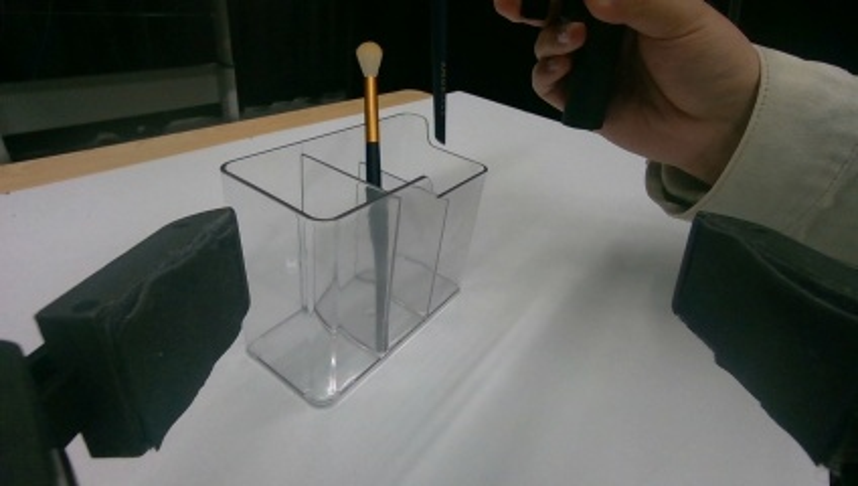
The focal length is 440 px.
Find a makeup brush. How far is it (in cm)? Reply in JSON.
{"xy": [367, 49], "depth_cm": 22.8}
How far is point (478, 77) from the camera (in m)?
1.243
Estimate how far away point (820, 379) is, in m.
0.061
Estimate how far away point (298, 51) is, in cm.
255.2
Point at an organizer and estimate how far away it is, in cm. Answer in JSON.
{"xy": [355, 248], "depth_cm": 16.5}
